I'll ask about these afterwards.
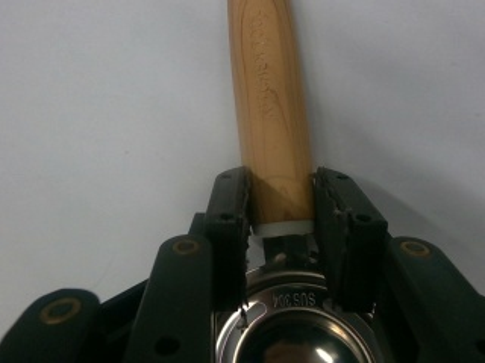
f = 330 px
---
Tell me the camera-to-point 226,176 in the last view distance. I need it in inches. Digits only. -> 3.8
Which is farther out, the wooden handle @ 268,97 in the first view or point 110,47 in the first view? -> point 110,47 in the first view
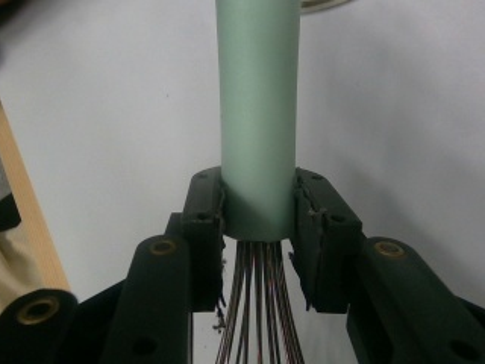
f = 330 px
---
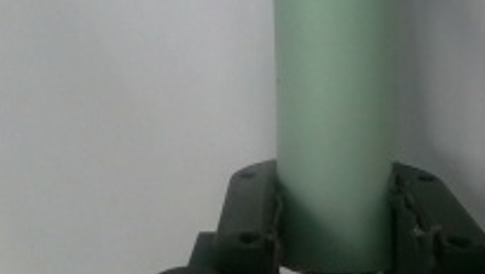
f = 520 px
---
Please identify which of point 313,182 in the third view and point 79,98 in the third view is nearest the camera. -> point 313,182 in the third view
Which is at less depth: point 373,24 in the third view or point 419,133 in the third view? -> point 373,24 in the third view
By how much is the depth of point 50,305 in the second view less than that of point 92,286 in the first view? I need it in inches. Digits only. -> 2.8
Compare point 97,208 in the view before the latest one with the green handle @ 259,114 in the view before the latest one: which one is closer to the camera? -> green handle @ 259,114 in the view before the latest one
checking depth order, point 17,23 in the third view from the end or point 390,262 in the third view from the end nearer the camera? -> point 390,262 in the third view from the end
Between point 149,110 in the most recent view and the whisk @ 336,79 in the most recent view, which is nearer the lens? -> whisk @ 336,79 in the most recent view
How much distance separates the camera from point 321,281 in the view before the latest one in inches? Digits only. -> 3.1
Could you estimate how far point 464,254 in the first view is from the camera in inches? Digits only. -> 4.4
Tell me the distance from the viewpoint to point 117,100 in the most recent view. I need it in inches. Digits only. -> 5.9
